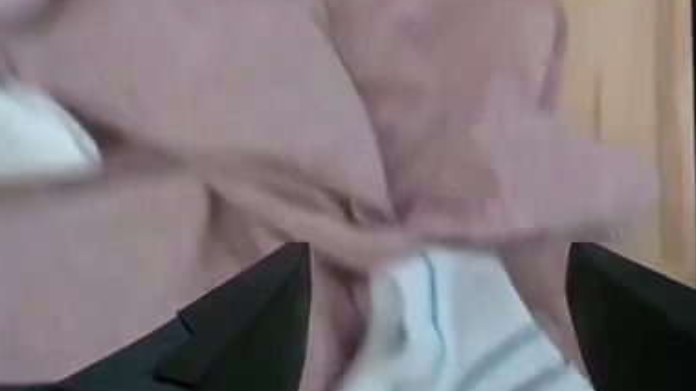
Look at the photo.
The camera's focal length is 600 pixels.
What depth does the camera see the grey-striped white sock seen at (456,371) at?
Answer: 8.1 in
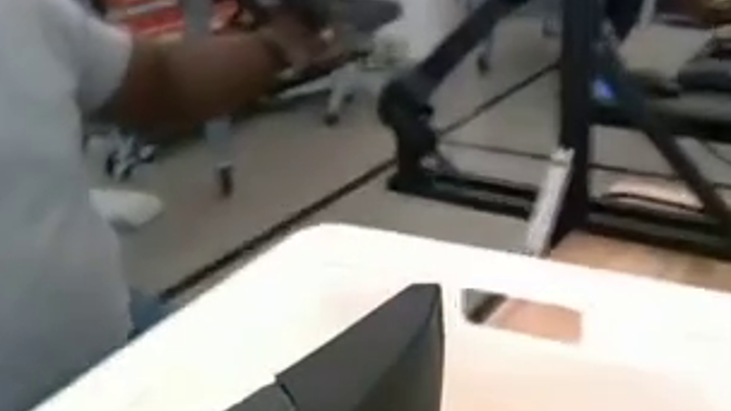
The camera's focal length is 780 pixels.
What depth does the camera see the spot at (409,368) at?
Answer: 3.4 in
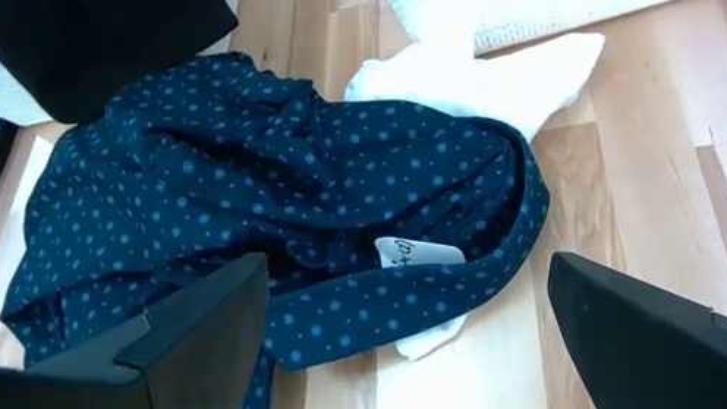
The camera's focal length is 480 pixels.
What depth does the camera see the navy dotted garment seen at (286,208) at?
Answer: 9.0 in
